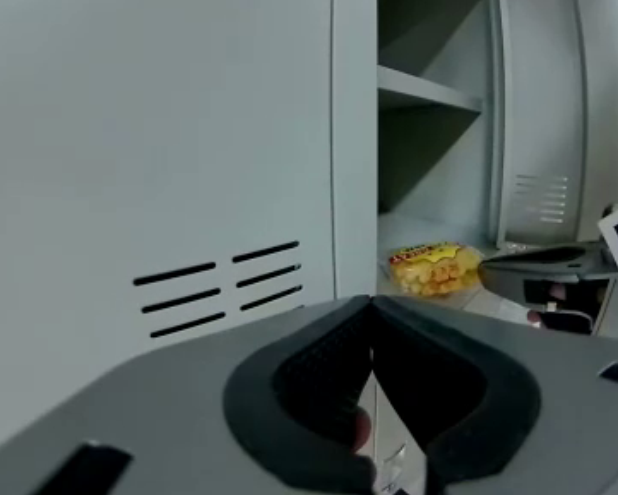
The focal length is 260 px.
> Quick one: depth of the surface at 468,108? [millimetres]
261 millimetres
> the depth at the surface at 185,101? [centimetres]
7.5 centimetres
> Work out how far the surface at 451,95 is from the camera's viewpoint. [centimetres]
23.0 centimetres
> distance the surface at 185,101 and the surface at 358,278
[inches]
4.7 inches
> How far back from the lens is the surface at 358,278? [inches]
5.8 inches
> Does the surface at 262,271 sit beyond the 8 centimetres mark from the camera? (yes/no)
Yes
